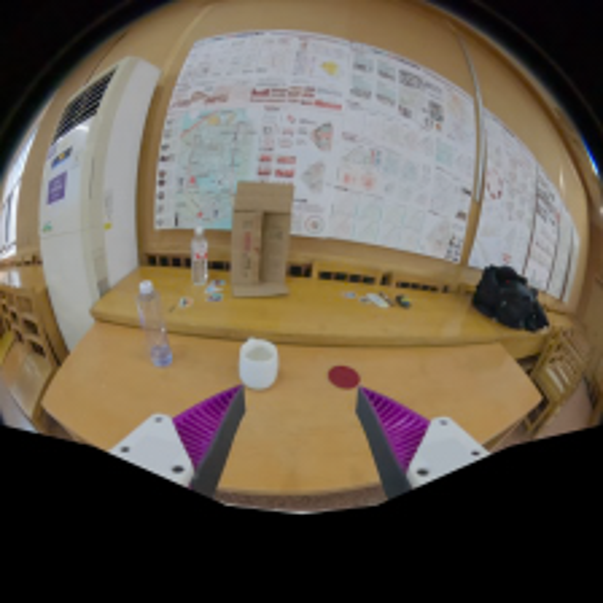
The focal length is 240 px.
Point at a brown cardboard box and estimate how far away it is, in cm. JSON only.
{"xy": [259, 235], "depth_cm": 82.4}
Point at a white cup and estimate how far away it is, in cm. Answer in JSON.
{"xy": [251, 364], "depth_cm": 49.3}
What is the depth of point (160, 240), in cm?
100.0
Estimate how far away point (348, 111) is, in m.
0.78
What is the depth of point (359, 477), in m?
0.35
